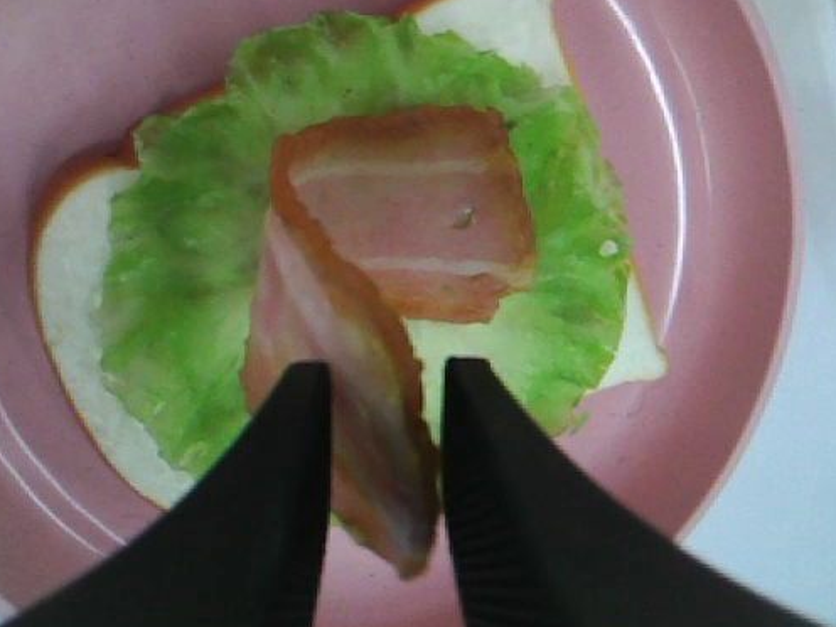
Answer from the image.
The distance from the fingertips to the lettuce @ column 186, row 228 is 69 millimeters.
